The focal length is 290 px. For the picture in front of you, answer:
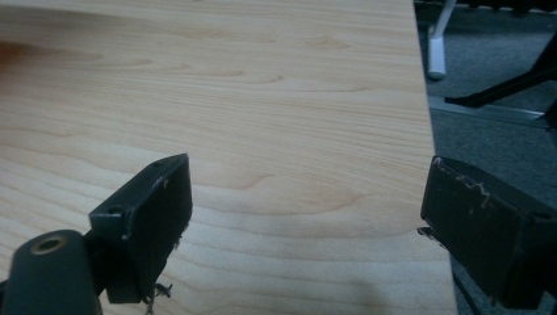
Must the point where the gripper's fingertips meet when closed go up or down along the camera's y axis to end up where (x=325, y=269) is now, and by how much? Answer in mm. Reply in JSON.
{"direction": "down", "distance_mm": 43}

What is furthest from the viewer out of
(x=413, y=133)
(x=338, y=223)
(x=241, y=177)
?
(x=413, y=133)

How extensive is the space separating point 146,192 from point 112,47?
256 millimetres

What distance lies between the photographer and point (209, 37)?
276 mm

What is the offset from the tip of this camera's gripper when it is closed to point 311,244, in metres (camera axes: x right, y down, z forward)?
(0.007, 0.035, 0.021)

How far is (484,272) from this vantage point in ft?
0.23

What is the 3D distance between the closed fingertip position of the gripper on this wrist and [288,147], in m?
0.07

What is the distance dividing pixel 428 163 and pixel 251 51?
0.17m

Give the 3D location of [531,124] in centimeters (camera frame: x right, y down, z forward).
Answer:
(94.1, -12.3, 105.3)

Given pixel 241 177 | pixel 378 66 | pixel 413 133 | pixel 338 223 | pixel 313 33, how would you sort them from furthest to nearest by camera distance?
pixel 313 33 → pixel 378 66 → pixel 413 133 → pixel 241 177 → pixel 338 223

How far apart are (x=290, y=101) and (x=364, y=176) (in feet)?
0.26

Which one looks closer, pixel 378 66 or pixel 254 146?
pixel 254 146

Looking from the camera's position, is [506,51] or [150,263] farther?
[506,51]

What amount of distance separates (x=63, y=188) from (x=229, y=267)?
4.20 inches

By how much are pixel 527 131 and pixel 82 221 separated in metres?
1.34

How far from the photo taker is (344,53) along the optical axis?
9.96 inches

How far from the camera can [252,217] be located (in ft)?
0.47

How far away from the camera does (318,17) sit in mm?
304

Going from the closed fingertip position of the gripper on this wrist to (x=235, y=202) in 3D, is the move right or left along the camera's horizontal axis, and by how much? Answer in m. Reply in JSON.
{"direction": "left", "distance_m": 0.031}

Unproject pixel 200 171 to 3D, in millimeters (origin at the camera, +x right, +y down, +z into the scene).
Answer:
(-45, 8, 164)

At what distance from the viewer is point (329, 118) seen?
0.19 m

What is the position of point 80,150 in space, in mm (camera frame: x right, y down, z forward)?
(-123, -4, 176)

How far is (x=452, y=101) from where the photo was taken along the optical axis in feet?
3.71

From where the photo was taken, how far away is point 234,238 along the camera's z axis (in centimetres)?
13.6

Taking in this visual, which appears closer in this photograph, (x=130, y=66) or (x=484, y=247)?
(x=484, y=247)

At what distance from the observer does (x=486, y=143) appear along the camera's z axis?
0.99 m

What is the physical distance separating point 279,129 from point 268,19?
17.3 centimetres
